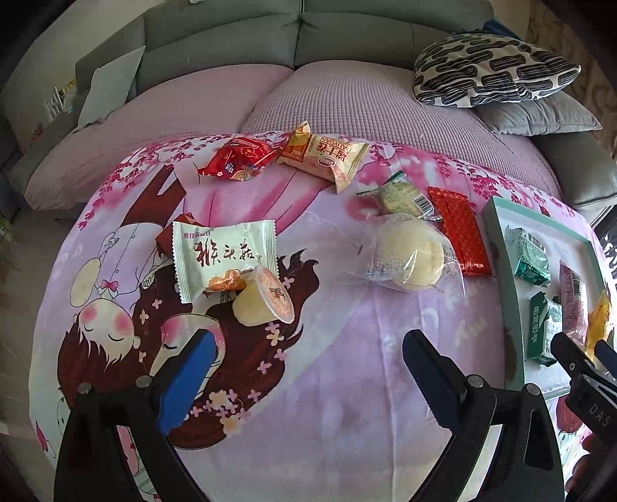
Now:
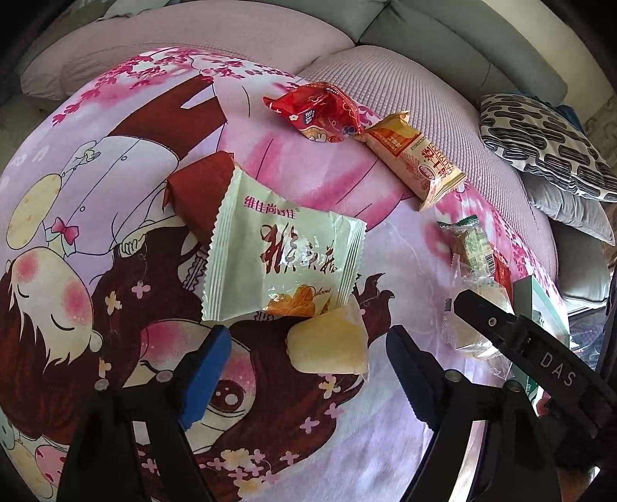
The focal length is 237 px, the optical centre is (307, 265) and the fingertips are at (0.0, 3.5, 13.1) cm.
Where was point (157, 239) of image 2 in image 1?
[161, 274]
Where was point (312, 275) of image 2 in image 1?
[234, 262]
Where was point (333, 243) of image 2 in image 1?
[246, 240]
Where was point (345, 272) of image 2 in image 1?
[267, 255]
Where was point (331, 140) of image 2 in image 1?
[254, 175]
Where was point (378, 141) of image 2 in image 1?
[287, 157]
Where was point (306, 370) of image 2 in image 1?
[250, 325]
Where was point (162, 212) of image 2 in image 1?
[160, 259]
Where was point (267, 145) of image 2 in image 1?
[212, 198]
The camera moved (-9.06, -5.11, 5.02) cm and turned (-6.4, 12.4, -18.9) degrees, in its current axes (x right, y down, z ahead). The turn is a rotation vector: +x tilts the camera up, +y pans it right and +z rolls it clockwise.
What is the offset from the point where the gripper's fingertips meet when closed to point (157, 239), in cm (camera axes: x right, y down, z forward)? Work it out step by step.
Same point in image 1: (161, 274)
Lens distortion: too large to triangulate
Depth by eye ≈ 11.4 cm
Right of the camera ≈ -8.4 cm
Down from the camera ≈ -1.5 cm
Offset = (right, down, depth) - fingertips = (-8.4, -1.5, 11.4) - (0.0, 3.5, 13.1) = (-8.4, -5.0, -1.7) cm
Would closing now pinch that exact spot? no
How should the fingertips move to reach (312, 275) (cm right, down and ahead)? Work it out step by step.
Same point in image 1: (234, 262)
Lens distortion: small
With the camera's turn undone = (234, 262) rotated by (6.4, -12.4, 18.9) degrees = (183, 199)
Shift in x = 183 - 312 = -129 px
Pixels from centre = 183 - 307 = -124 px
Depth = (focal length * move right - pixels from centre * move ahead) / shift = (237 * (-9.06) - (-124) * 5.02) / (-129) = (-2147.22 - (-622.48)) / (-129) = -1524.74 / (-129) = 11.8 cm
Right of the camera = (x - centre x) * depth / focal length = (312 - 307) * 11.8 / 237 = 0.2 cm
Down from the camera = (y - centre y) * depth / focal length = (275 - 265) * 11.8 / 237 = 0.5 cm
Offset = (right, down, depth) - fingertips = (0.2, 0.5, 11.8) - (0.0, 3.5, 13.1) = (0.2, -3.0, -1.3) cm
Would closing now pinch that exact spot? no
